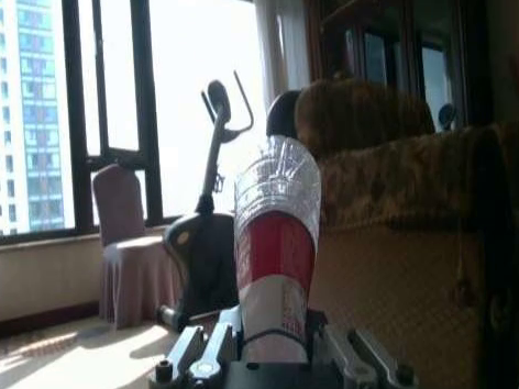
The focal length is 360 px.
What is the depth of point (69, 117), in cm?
293.1
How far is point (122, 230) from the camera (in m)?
2.87
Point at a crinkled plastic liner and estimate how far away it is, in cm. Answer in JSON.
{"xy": [282, 180], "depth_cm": 21.8}
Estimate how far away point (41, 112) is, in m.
2.82
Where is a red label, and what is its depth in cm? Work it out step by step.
Position in the image: (274, 246)
Edges: (238, 246), (314, 259)
Size in the image = sqrt((314 - 238)^2 + (259 - 246)^2) = 77 px
Physical size: about 4.3 cm
Distance = focal length * physical size / size in the image = 360 * 4.3 / 77 = 20.1 cm
